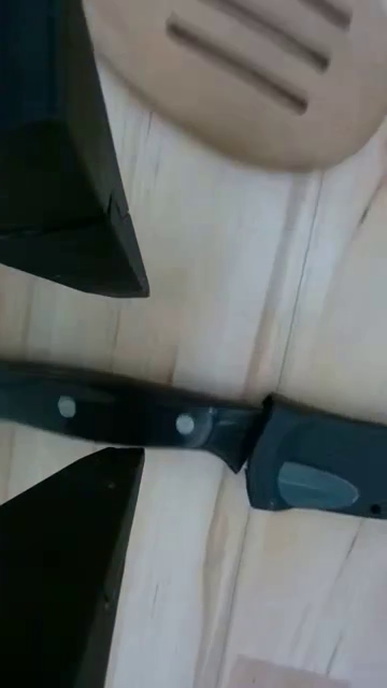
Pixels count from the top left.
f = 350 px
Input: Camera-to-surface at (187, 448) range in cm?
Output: 10.8
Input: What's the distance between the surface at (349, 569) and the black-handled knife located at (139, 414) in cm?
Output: 9.0
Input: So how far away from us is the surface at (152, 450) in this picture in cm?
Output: 11.9
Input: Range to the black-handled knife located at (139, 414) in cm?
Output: 10.5
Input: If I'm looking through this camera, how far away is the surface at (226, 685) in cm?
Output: 12.4
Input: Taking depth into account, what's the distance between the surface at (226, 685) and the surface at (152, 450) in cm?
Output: 9.0
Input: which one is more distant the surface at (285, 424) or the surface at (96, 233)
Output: surface at (285, 424)
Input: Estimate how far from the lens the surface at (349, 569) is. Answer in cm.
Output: 11.7
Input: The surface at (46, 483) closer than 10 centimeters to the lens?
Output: Yes.
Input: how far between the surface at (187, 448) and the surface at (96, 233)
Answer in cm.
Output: 7.2
